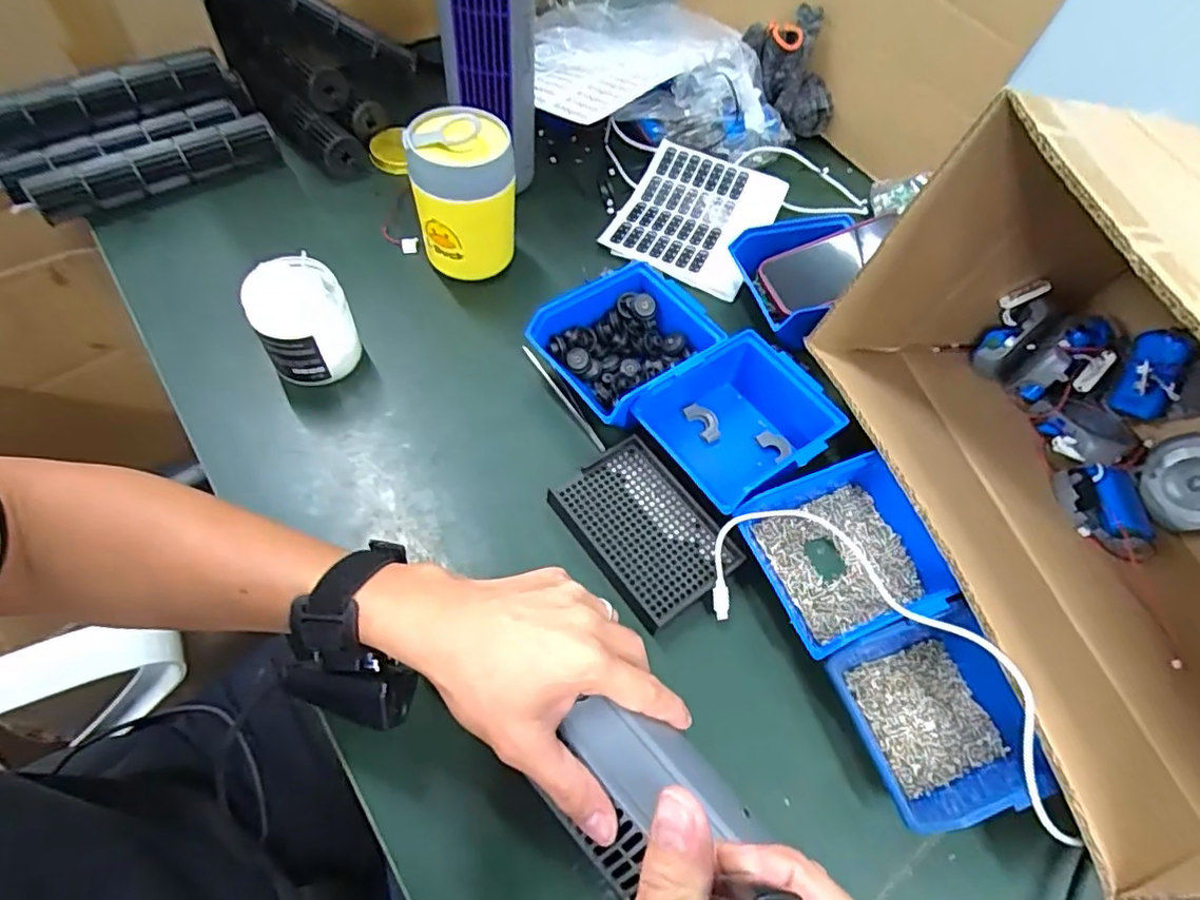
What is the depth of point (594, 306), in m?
0.515
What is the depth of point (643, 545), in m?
0.474
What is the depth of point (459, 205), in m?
0.540
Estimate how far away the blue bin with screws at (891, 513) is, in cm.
45.6
